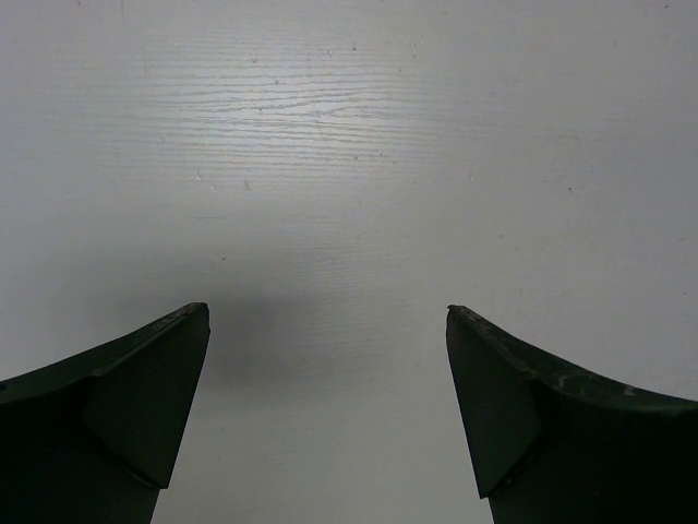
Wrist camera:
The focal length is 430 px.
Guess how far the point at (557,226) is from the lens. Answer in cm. Around 35.0 centimetres
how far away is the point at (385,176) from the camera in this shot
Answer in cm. Around 31.2 centimetres
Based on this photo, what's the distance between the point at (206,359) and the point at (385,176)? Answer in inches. Around 7.3 inches
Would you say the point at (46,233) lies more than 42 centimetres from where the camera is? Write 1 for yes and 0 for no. 0
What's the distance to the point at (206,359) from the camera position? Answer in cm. Around 31.0 centimetres
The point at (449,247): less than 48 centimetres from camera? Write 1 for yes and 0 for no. 1
